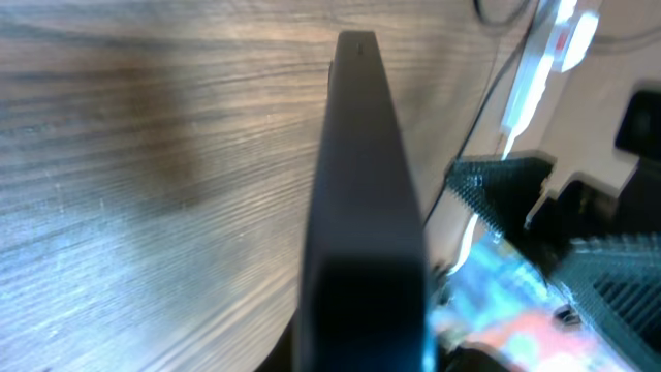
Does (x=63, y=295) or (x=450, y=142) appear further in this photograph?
(x=450, y=142)

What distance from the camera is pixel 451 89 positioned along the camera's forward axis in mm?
319

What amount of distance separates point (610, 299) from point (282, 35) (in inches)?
7.12

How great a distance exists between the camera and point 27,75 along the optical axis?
0.10 meters

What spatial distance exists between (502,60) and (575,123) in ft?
1.50

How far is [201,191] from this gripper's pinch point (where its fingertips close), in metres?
0.10

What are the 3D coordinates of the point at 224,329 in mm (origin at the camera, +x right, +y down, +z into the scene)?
(-72, 96, 225)

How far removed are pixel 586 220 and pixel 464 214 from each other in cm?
32.5

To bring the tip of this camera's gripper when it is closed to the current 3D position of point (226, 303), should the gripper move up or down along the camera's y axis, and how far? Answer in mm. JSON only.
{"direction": "down", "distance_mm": 42}

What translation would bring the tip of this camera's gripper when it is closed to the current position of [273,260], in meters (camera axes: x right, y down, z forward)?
(-0.039, 0.018, 0.137)

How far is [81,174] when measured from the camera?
0.13 meters

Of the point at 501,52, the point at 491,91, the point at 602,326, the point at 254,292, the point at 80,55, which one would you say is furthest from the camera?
the point at 491,91

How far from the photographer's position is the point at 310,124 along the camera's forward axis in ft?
0.67

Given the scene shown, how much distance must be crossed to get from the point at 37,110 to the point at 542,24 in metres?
0.47

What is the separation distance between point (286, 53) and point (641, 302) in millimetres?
187

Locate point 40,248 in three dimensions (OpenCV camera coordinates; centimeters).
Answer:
(-11.1, 2.4, 12.6)

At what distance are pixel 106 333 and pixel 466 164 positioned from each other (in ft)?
0.74

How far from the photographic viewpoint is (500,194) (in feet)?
0.76

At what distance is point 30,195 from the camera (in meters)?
0.12

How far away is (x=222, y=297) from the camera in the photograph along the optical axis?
210 millimetres

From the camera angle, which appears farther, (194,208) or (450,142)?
(450,142)

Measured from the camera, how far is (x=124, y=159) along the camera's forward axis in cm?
13.5

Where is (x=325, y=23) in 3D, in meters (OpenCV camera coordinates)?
(-0.003, -0.087, 0.179)

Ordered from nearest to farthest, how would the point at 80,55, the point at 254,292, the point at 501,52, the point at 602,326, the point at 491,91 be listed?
the point at 80,55
the point at 602,326
the point at 254,292
the point at 501,52
the point at 491,91

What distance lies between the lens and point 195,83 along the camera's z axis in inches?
5.62

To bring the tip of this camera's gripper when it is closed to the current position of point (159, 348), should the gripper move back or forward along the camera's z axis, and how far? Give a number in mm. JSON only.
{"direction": "back", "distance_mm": 21}

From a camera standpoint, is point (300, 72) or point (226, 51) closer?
point (226, 51)
